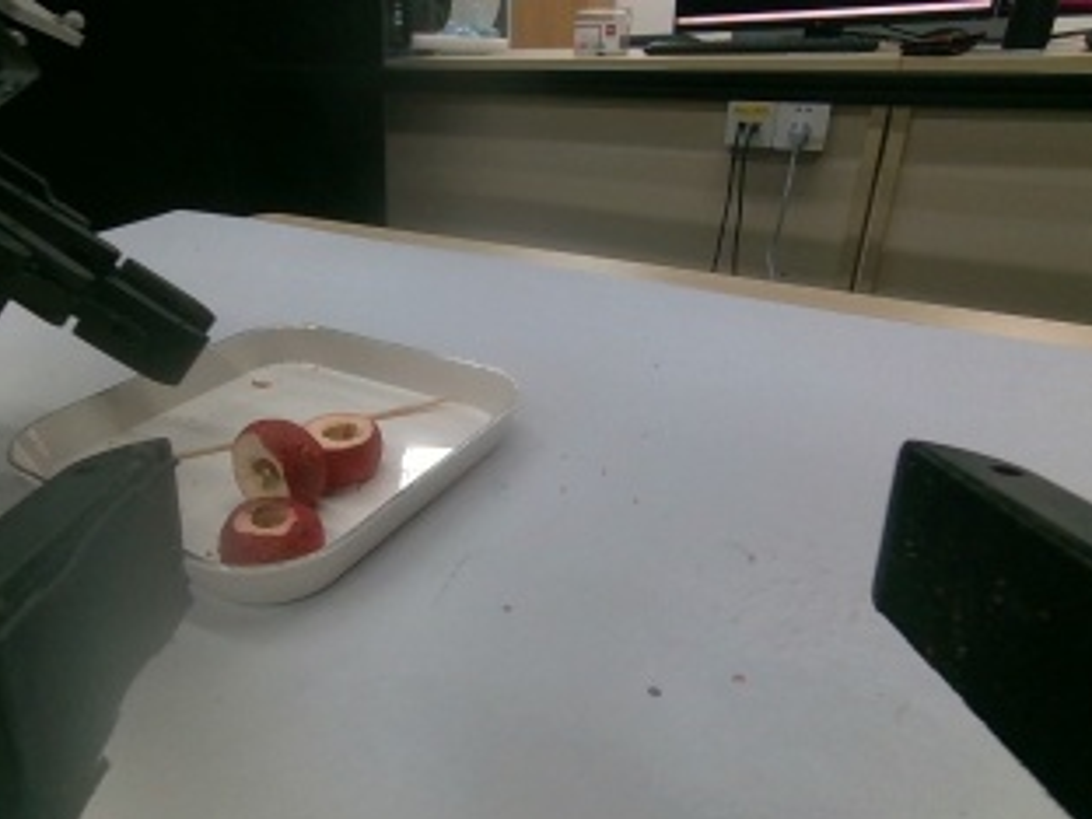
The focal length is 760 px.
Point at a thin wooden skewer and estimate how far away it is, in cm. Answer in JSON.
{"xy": [428, 404], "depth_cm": 32.1}
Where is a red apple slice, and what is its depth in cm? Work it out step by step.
Position in the image: (271, 530)
Edge pixels: (222, 532), (323, 532)
Size in the image = 323 - 222 = 101 px
Physical size ~ 2.8 cm
Distance = focal length * physical size / size in the image = 760 * 2.8 / 101 = 21.1 cm
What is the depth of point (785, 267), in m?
1.43
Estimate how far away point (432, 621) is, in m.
0.21
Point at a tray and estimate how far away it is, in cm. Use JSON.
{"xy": [281, 372], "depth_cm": 35.6}
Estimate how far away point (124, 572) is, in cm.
7.4
